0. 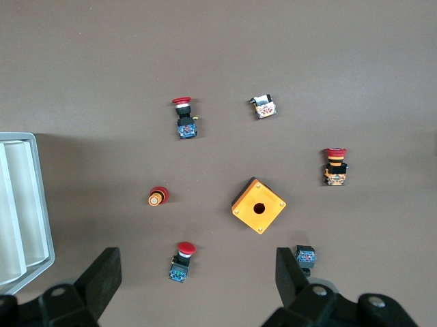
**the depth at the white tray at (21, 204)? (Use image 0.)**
Approx. 499 millimetres.

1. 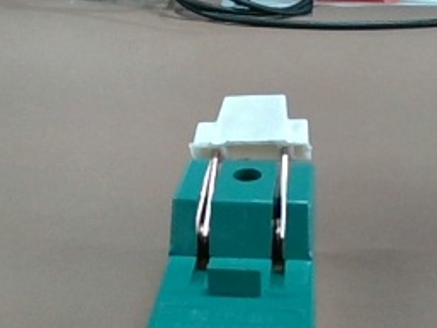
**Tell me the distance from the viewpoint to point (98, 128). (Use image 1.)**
Approx. 365 millimetres.

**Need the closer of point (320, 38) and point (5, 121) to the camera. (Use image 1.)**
Point (5, 121).

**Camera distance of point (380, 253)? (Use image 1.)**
Approx. 246 millimetres.

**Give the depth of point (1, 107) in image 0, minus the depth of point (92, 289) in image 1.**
298 millimetres.

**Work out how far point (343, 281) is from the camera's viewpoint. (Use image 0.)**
Approx. 581 millimetres.

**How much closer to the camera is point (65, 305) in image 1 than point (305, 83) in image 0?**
300 millimetres.

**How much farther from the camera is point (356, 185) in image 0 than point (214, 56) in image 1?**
82 millimetres.

